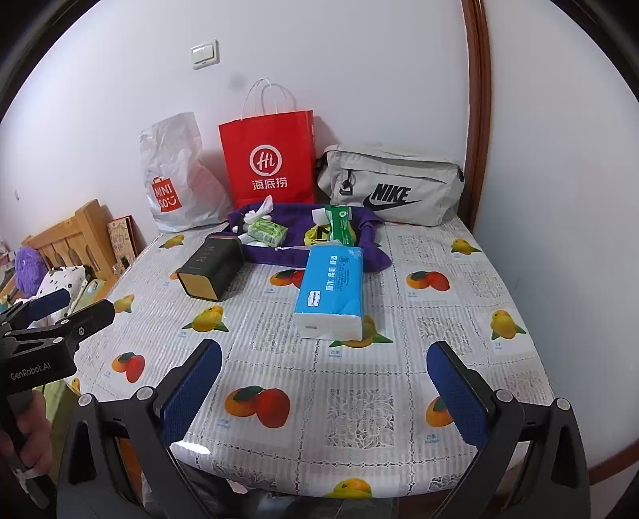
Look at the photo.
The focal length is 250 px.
From the camera, how far is the glossy tablecloth located at (192, 447) (centimetres)? A rough figure will do. Number only. Answer: 21
Hey, which is nearer the camera, the surface at (279, 431) or the surface at (463, 346)? Answer: surface at (279, 431)
The surface at (356, 411): less than 10 cm from camera? Reply YES or NO. Answer: NO.
How far does the camera sit from the surface at (238, 151) (centimetres)? A rough figure will do. Number only. Answer: 55
what is distance of the surface at (351, 172) to the camera
Report lengths in centimetres. A rough figure will do. Number only. Answer: 56
Camera-wise, the surface at (213, 277) or the surface at (258, 385), which is closer? Answer: surface at (258, 385)
